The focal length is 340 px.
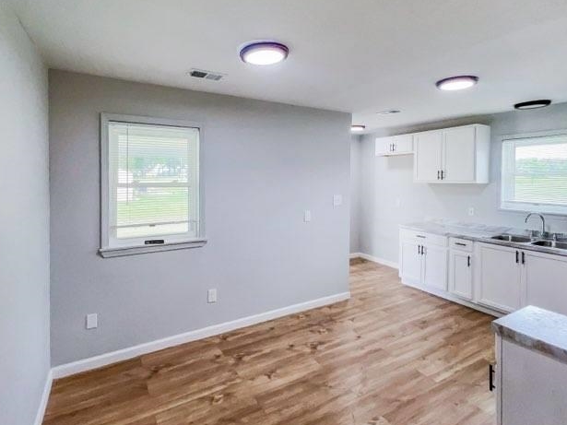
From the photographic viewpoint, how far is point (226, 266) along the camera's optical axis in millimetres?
3432

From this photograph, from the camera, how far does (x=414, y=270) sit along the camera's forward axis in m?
4.82

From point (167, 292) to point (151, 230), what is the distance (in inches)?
22.9

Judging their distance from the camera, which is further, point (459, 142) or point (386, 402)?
point (459, 142)

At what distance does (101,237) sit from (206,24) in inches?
71.9

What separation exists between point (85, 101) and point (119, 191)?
73 centimetres

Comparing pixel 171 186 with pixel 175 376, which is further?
pixel 171 186

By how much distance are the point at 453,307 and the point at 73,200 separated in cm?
419

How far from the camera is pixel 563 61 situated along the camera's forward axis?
2.56m

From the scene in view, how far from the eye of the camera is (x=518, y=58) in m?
2.50

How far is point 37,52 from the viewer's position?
2.22 m

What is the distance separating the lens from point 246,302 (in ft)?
11.8

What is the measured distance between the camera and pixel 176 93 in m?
3.12

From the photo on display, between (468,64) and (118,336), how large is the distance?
353cm

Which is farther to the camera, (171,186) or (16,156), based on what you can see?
(171,186)

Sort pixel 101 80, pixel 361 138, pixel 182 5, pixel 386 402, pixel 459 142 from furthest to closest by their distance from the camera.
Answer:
pixel 361 138 → pixel 459 142 → pixel 101 80 → pixel 386 402 → pixel 182 5

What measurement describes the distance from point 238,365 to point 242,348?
300 millimetres

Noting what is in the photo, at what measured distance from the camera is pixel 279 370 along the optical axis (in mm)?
2742

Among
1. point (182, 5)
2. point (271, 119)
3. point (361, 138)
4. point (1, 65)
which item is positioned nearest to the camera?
point (1, 65)

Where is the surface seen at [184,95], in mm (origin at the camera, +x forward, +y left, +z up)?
(3161, 897, 1056)

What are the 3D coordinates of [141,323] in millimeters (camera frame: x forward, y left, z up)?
(2977, 1255, -983)

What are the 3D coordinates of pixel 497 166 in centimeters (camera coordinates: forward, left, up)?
(450, -277, 59)

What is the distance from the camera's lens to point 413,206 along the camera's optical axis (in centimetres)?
565
